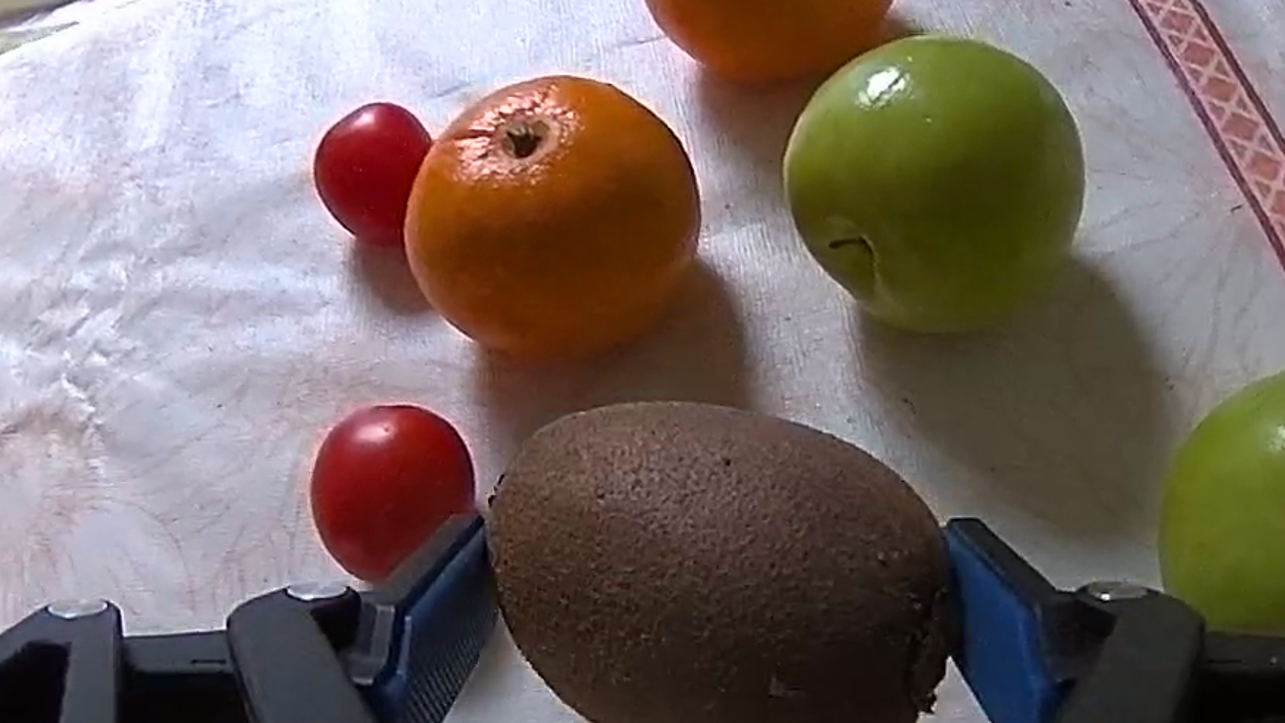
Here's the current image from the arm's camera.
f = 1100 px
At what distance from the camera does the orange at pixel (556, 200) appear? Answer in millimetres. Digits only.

199

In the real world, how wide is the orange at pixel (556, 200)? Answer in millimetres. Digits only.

55

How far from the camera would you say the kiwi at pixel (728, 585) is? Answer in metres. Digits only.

0.114

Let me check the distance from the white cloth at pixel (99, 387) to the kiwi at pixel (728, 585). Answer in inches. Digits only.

8.1

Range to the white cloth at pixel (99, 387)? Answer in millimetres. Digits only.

248

